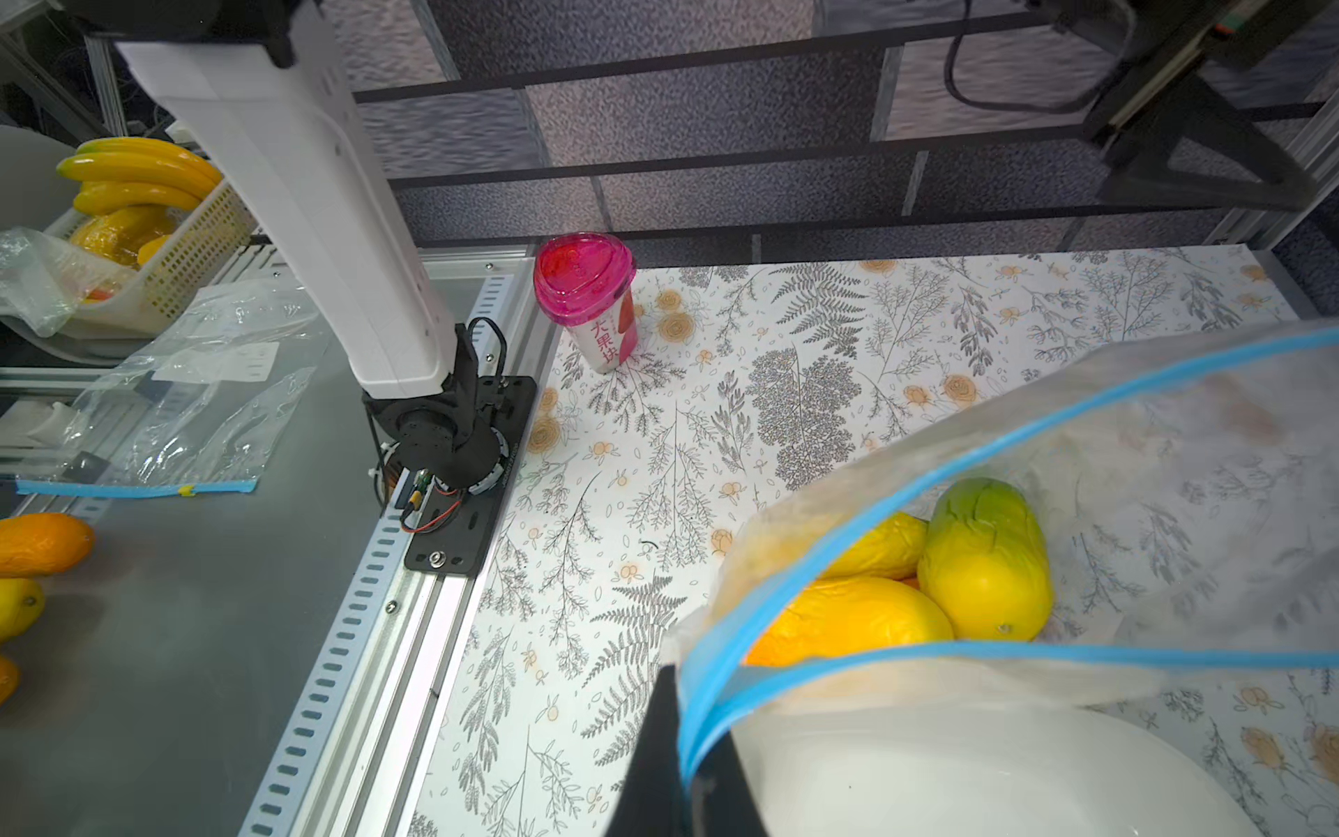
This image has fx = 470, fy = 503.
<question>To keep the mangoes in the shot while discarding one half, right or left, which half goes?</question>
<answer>left</answer>
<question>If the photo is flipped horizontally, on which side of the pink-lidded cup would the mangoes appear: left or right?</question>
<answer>left</answer>
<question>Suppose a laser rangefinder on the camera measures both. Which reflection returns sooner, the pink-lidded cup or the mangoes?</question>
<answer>the mangoes</answer>
